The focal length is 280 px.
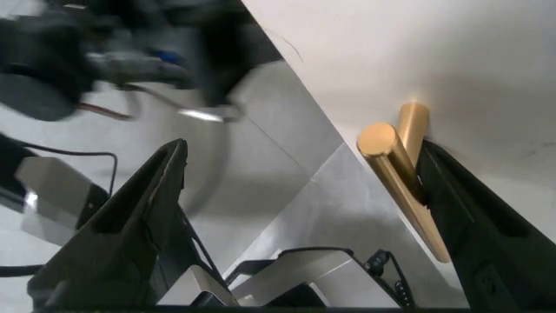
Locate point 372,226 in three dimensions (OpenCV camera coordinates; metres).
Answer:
(0.262, 0.200, 0.798)

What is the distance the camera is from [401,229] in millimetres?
747

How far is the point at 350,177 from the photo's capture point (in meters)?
0.90

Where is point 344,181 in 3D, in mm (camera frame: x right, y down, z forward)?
(210, 84, 912)

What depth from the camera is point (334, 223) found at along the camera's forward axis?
0.88 meters

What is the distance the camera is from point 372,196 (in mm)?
833

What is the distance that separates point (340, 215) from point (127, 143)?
24.55 inches

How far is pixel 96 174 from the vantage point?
2.296 ft

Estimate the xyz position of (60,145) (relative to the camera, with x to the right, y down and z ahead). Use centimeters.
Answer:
(-49.5, -2.1, 63.9)

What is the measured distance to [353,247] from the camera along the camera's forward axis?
31.86 inches

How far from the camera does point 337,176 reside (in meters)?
0.93

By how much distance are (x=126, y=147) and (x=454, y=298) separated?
82.9cm

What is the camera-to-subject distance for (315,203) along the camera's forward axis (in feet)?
3.12

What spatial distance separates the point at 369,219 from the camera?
0.81 meters
